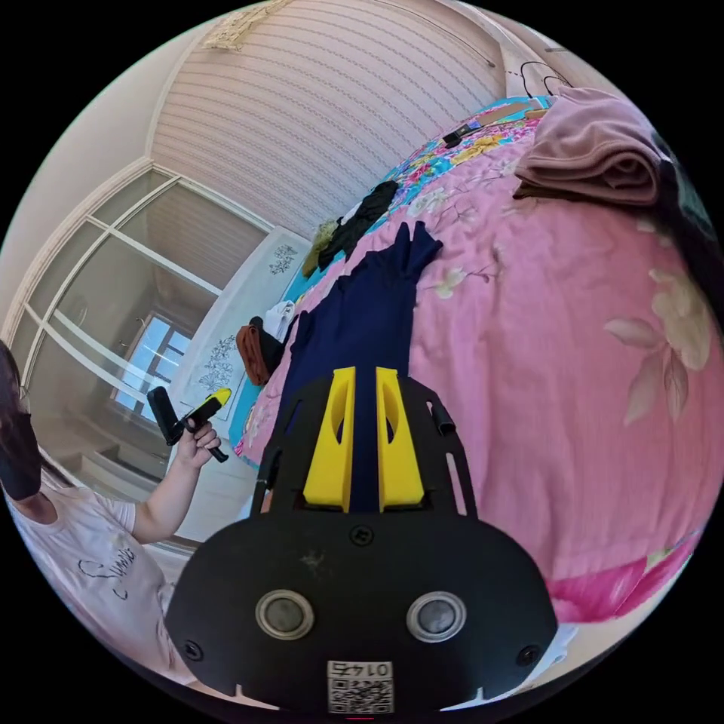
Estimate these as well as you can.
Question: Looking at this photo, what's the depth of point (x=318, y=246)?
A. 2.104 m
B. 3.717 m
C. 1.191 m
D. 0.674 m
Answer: C.

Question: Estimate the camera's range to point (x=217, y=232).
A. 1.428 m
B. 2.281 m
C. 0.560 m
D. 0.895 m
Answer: A.

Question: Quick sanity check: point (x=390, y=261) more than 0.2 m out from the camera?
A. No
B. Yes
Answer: B.

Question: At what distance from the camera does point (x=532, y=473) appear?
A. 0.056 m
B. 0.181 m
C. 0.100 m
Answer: C.

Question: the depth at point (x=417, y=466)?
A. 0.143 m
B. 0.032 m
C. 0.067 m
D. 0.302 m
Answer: C.

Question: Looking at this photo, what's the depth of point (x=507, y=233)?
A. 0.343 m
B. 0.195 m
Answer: B.

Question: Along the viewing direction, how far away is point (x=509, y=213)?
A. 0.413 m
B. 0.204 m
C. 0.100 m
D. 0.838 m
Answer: B.

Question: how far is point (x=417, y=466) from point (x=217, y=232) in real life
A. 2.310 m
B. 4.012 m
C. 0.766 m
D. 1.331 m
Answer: A.

